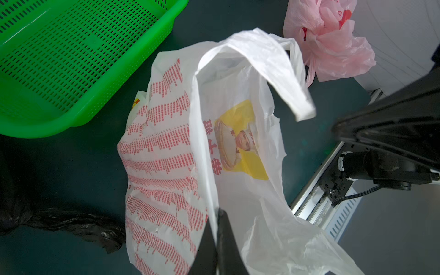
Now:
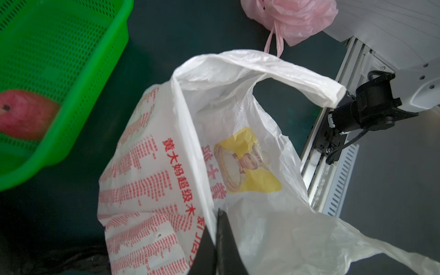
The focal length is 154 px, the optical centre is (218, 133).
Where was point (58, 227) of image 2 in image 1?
[61, 187]
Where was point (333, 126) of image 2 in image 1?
[342, 169]
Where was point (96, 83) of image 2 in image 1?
[134, 63]
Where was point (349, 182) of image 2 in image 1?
[345, 228]
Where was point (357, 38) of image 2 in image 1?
[382, 92]
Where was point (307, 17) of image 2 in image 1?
[344, 60]
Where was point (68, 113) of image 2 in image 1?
[105, 85]
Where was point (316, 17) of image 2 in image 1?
[353, 63]
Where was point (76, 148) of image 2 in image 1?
[98, 117]
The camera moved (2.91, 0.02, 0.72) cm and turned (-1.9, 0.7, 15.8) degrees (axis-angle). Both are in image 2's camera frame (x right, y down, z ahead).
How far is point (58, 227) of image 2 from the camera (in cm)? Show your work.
Match in image 1: (61, 187)
Lens distortion: small, but non-square pixels can throw off triangulation
Depth ≈ 25.6 cm
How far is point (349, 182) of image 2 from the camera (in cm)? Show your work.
Match in image 1: (345, 228)
Lens distortion: small, but non-square pixels can throw off triangulation
Depth ≈ 38.0 cm
